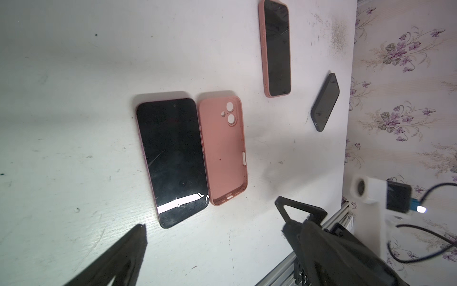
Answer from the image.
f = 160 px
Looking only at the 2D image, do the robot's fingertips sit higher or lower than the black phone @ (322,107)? Lower.
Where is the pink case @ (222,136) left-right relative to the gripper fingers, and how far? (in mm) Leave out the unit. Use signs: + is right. -4
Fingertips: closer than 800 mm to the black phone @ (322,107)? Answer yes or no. Yes.
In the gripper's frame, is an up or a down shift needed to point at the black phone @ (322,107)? down
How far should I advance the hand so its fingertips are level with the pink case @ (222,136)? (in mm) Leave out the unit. 161
